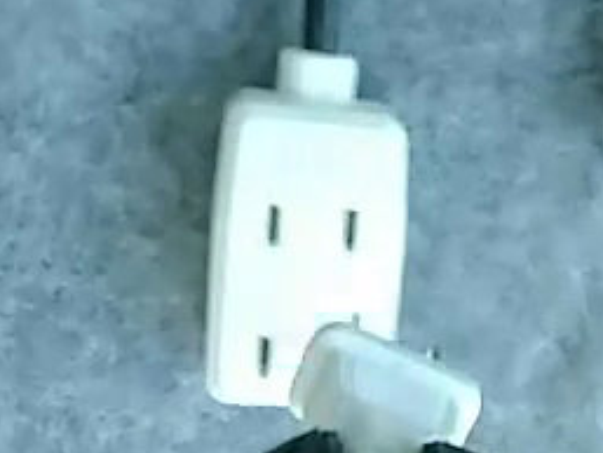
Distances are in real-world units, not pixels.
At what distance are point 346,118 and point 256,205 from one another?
0.019 meters

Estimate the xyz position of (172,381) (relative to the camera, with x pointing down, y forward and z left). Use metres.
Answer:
(0.027, 0.187, 0.022)

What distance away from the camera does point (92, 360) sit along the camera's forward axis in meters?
0.184

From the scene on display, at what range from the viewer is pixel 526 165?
18.0 centimetres

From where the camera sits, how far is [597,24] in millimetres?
175

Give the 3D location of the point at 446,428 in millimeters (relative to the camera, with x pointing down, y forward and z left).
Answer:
(25, 129, -18)

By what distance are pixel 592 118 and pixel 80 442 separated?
0.344ft

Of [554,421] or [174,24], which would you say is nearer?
[174,24]

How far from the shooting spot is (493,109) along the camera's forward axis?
6.98 inches

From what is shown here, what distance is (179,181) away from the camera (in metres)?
0.176

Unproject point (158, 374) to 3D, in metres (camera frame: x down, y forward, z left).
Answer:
(0.025, 0.186, 0.024)

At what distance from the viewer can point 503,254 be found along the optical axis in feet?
0.606

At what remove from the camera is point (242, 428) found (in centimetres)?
19.1

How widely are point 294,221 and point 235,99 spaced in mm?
21

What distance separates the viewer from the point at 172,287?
182 mm

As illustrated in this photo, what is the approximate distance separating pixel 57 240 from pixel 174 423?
0.038 metres

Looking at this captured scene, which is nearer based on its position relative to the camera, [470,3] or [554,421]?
[470,3]

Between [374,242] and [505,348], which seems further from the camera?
[505,348]

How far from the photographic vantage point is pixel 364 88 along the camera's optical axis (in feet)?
0.573

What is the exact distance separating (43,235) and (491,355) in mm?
79

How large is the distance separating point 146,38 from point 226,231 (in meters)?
0.033
